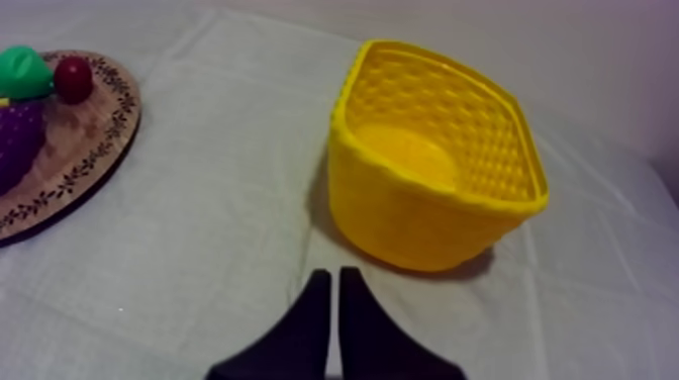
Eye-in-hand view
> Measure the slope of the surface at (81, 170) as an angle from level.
about 7 degrees
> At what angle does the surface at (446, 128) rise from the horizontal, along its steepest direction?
about 75 degrees
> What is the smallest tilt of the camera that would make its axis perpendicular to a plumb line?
about 45 degrees
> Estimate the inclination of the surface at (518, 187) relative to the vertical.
about 10 degrees
